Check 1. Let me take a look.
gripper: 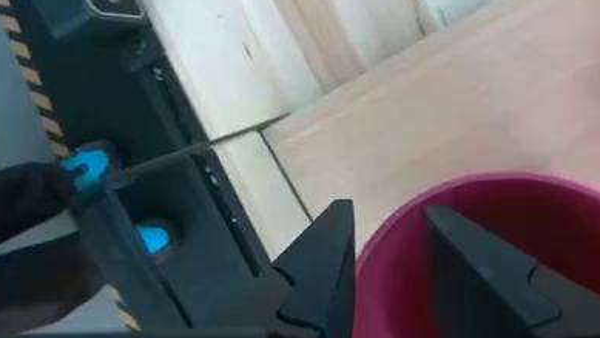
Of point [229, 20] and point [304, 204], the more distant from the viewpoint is point [229, 20].
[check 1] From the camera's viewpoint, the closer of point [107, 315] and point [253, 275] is point [253, 275].
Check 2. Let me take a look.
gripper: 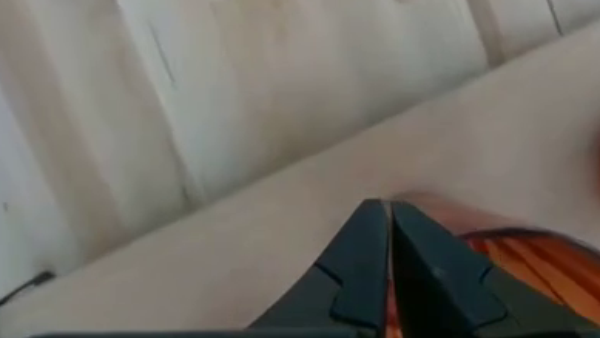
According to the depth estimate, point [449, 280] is 2.8 in from the camera.
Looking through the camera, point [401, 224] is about 3.6 in away.
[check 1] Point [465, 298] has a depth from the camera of 3.2 in.
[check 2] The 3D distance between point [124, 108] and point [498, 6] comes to 8.4 in.
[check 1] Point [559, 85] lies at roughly 8.2 in from the camera.
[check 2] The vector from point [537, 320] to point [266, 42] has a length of 9.3 in.
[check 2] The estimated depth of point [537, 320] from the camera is 2.4 in.
